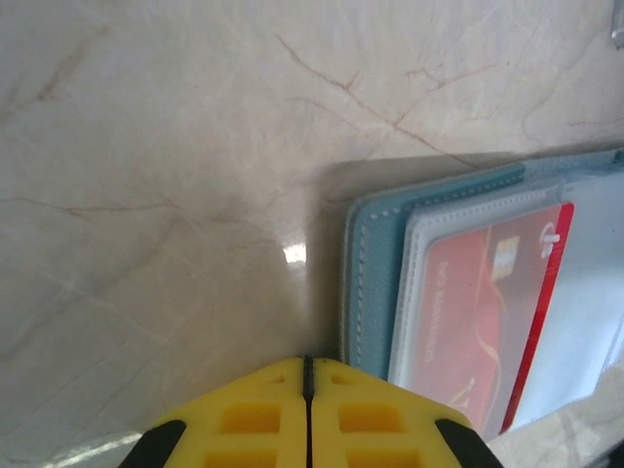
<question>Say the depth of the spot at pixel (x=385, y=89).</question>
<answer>76 mm</answer>
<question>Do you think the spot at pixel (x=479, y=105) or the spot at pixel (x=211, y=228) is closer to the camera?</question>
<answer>the spot at pixel (x=211, y=228)</answer>
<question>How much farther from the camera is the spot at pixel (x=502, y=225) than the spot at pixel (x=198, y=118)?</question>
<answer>27 mm</answer>
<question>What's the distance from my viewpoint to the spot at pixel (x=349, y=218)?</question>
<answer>78 mm</answer>
